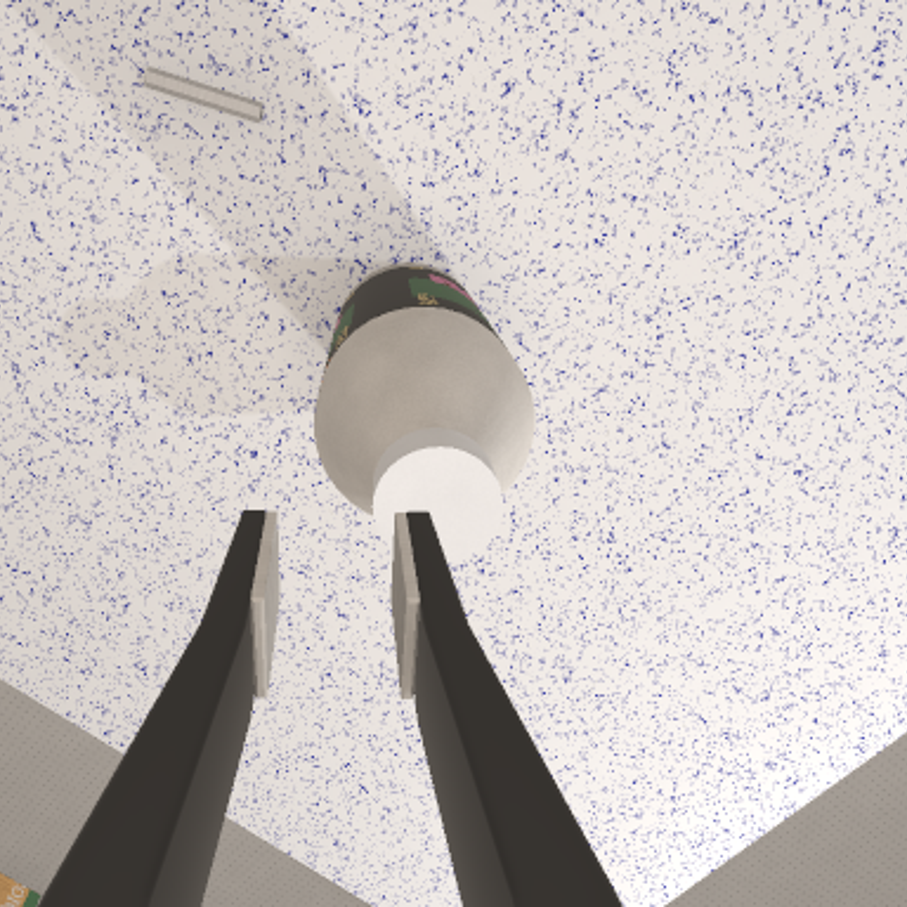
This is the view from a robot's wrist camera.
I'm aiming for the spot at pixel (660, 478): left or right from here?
right
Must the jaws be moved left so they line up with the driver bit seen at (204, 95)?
yep
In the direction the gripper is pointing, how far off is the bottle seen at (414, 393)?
approx. 0.074 m
